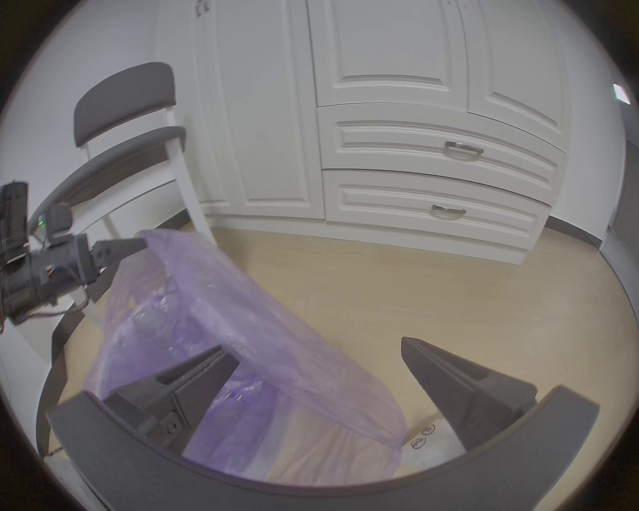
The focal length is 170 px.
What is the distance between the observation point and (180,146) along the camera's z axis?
21.4cm

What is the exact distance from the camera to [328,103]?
371 millimetres

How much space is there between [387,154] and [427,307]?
41.6 cm

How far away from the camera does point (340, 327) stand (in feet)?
1.238

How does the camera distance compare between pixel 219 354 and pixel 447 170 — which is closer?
pixel 219 354

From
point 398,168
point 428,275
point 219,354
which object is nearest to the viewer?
point 219,354

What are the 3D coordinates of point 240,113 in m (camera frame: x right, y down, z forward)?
(-0.265, -0.478, 0.446)

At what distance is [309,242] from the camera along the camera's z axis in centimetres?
66.6

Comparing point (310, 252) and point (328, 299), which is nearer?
point (328, 299)

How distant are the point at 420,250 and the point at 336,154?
42.9cm

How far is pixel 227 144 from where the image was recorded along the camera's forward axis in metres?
0.533

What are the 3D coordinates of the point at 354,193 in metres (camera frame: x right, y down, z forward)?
(0.109, -0.197, 0.519)

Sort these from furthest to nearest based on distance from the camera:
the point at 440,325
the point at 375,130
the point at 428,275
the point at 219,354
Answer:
the point at 428,275
the point at 375,130
the point at 440,325
the point at 219,354

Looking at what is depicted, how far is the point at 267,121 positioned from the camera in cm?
44.7

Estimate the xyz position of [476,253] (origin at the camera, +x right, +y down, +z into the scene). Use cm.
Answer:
(55.8, -1.0, 48.5)

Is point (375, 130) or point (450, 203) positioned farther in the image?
point (450, 203)

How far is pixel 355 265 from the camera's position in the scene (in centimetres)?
53.9

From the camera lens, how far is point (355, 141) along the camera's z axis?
0.417m

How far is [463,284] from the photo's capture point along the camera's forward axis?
42.0cm

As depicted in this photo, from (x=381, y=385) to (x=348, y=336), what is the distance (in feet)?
0.402

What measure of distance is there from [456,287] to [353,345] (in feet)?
1.148

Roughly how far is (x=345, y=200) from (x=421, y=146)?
276mm

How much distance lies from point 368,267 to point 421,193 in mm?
276
